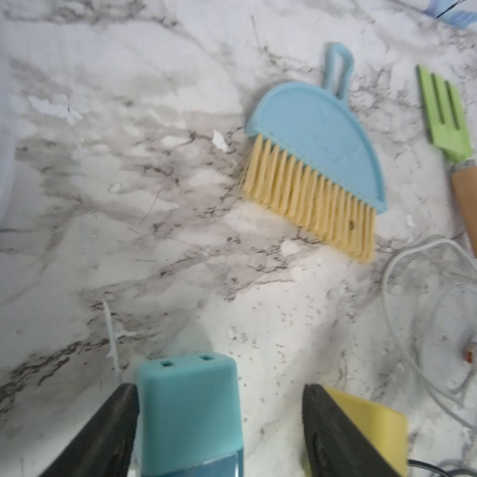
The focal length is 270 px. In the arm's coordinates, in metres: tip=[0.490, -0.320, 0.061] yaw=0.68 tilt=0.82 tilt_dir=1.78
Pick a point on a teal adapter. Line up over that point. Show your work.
Teal adapter: at (188, 409)
Spot straight below the gripper: (210, 389)
Error right in the image ≈ -0.009 m
Error up in the image ≈ -0.004 m
Image right, in the arm's axes = (cos(yaw), sin(yaw)) = (cos(0.68), sin(0.68)) = (0.778, 0.629)
Image up, in the arm's axes = (-sin(yaw), cos(yaw)) = (-0.629, 0.778)
Move = error right · image right + error up · image up = -0.009 · (0.778, 0.629) + (-0.004) · (-0.629, 0.778) = (-0.004, -0.009) m
New position = tip + move = (0.490, -0.320) + (-0.004, -0.009) = (0.486, -0.329) m
Distance to move = √((-0.004)² + (-0.009)²) = 0.010 m
Lined up to begin with (within 0.02 m)? 0.010 < 0.02, so yes
